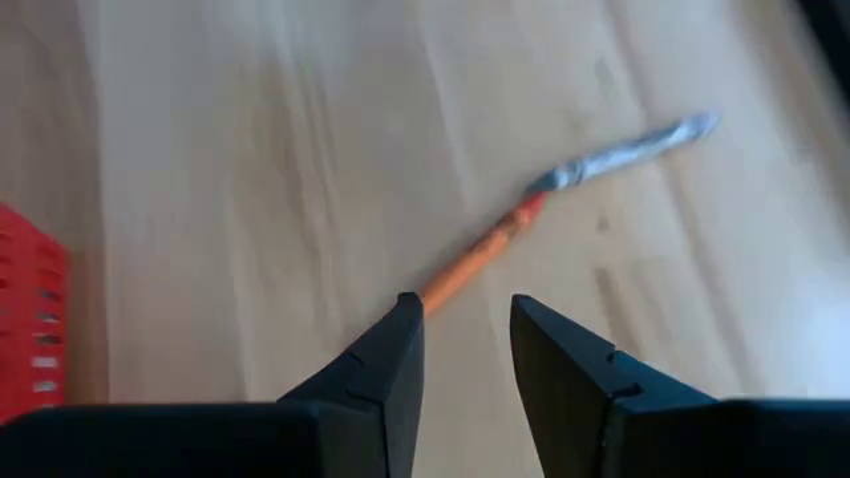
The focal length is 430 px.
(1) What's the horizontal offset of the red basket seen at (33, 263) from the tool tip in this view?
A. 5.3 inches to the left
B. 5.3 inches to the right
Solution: A
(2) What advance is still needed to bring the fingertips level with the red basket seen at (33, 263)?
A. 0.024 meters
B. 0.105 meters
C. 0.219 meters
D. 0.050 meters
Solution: A
